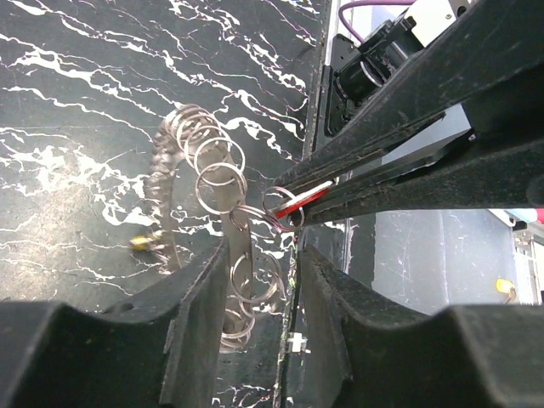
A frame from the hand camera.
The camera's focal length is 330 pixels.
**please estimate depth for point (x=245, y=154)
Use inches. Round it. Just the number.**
16

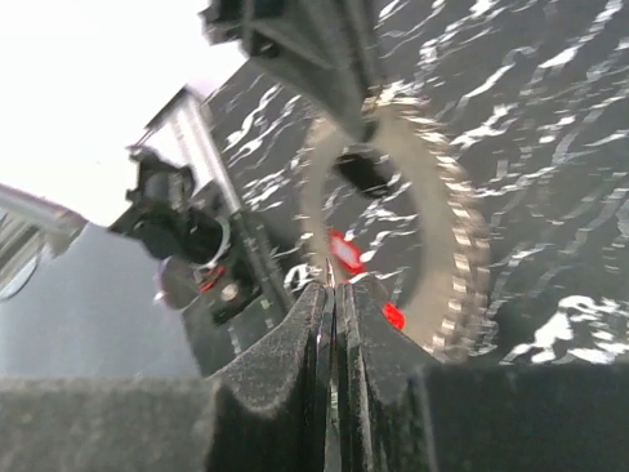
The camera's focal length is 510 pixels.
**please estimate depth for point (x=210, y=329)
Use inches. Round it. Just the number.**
23

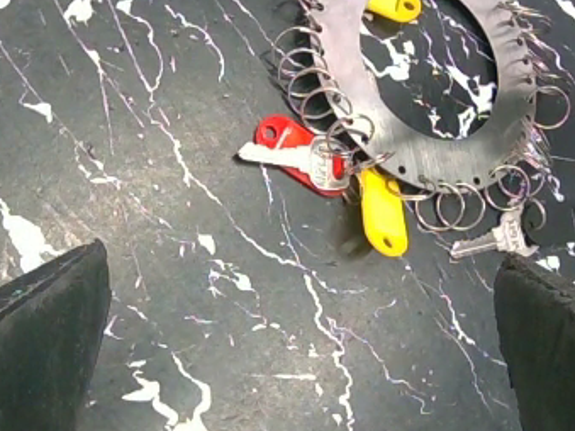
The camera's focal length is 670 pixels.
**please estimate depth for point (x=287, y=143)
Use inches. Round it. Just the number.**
12

